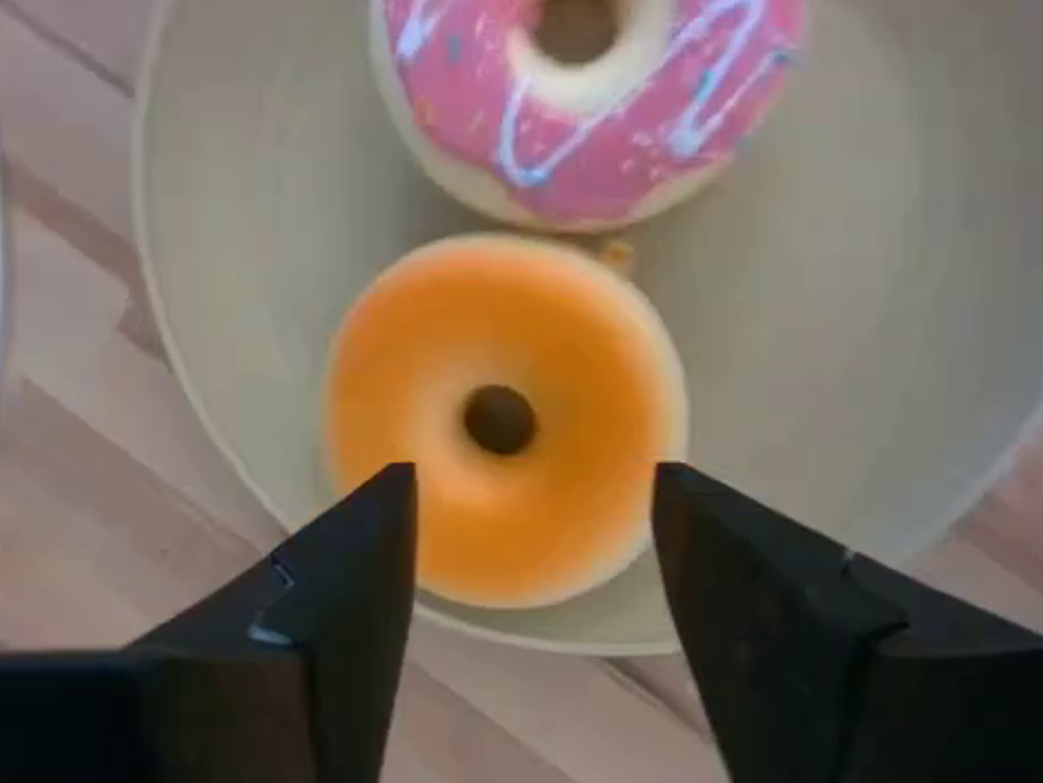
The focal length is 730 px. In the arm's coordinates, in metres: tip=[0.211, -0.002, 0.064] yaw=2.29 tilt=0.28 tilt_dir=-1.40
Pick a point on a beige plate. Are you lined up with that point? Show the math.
Beige plate: at (872, 281)
Where the gripper would land: (579, 433)
Gap right in the image ≈ 0.060 m
Gap up in the image ≈ 0.030 m
Image right, in the arm's axes = (cos(yaw), sin(yaw)) = (cos(2.29), sin(2.29)) = (-0.659, 0.752)
Image up, in the arm's axes = (-sin(yaw), cos(yaw)) = (-0.752, -0.659)
Move = gap right * image right + gap up * image up = 0.060 * (-0.659, 0.752) + 0.030 * (-0.752, -0.659) = (-0.062, 0.025) m
Goal = tip + move = (0.211, -0.002) + (-0.062, 0.025) = (0.149, 0.023) m
Distance to move = sqrt((-0.062)^2 + 0.025^2) = 0.067 m
Lined up (within 0.02 m)? 0.067 >= 0.02, so no
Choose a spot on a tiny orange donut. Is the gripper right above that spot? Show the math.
Tiny orange donut: at (508, 368)
Where the gripper would land: (579, 433)
Gap right in the image ≈ -0.014 m
Gap up in the image ≈ 0.013 m
Image right, in the arm's axes = (cos(yaw), sin(yaw)) = (cos(2.29), sin(2.29)) = (-0.659, 0.752)
Image up, in the arm's axes = (-sin(yaw), cos(yaw)) = (-0.752, -0.659)
Move = gap right * image right + gap up * image up = -0.014 * (-0.659, 0.752) + 0.013 * (-0.752, -0.659) = (-0.001, -0.019) m
Goal = tip + move = (0.211, -0.002) + (-0.001, -0.019) = (0.210, -0.021) m
Distance to move = sqrt((-0.001)^2 + (-0.019)^2) = 0.019 m
Lined up (within 0.02 m)? 0.019 < 0.02, so yes
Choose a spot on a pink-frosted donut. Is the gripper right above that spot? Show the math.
Pink-frosted donut: at (570, 147)
Where the gripper would land: (579, 433)
Gap right in the image ≈ -0.003 m
Gap up in the image ≈ 0.054 m
Image right, in the arm's axes = (cos(yaw), sin(yaw)) = (cos(2.29), sin(2.29)) = (-0.659, 0.752)
Image up, in the arm's axes = (-sin(yaw), cos(yaw)) = (-0.752, -0.659)
Move = gap right * image right + gap up * image up = -0.003 * (-0.659, 0.752) + 0.054 * (-0.752, -0.659) = (-0.039, -0.038) m
Goal = tip + move = (0.211, -0.002) + (-0.039, -0.038) = (0.172, -0.040) m
Distance to move = sqrt((-0.039)^2 + (-0.038)^2) = 0.054 m
Lined up (within 0.02 m)? 0.054 >= 0.02, so no
